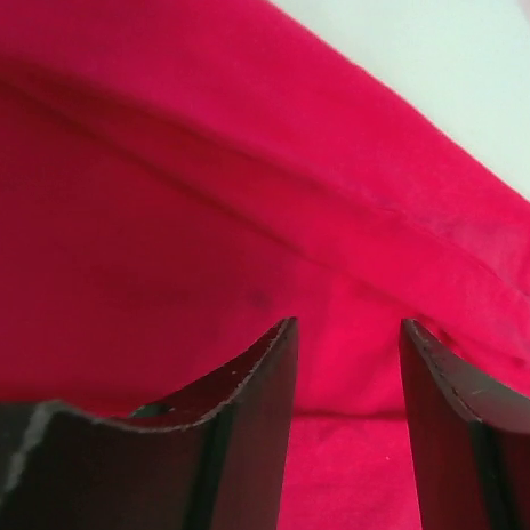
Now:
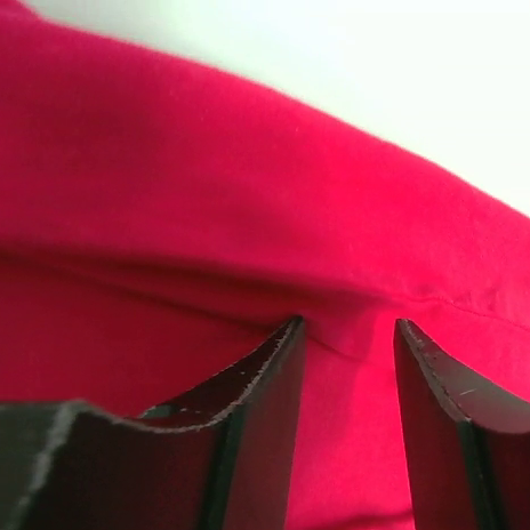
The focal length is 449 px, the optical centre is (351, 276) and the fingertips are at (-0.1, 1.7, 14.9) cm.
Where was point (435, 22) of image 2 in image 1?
out of view
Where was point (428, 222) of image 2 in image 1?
[396, 149]
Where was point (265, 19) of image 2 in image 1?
out of view
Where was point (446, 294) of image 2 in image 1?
[406, 211]
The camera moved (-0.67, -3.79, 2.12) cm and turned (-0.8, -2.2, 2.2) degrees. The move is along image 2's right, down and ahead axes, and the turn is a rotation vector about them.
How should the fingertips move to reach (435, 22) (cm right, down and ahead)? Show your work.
Same point in image 1: out of view, so can't triangulate
Depth by eye ≈ 20.2 cm
Right of the camera ≈ 3.8 cm
Down from the camera ≈ -11.6 cm
Offset = (right, down, depth) - fingertips = (3.8, -11.6, 20.2) - (-0.1, 1.7, 14.9) = (3.9, -13.3, 5.3) cm
Between the fingers? no
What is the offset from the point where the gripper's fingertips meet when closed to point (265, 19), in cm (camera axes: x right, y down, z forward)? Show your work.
Same point in image 1: out of view, so can't triangulate
Depth by eye ≈ 14.0 cm
Right of the camera = (x - centre x) * depth / focal length = (265 - 351) * 14.0 / 449 = -2.7 cm
Down from the camera = (y - centre y) * depth / focal length = (19 - 276) * 14.0 / 449 = -8.0 cm
Offset = (right, down, depth) - fingertips = (-2.7, -8.0, 14.0) - (-0.1, 1.7, 14.9) = (-2.6, -9.7, -0.9) cm
Between the fingers? no
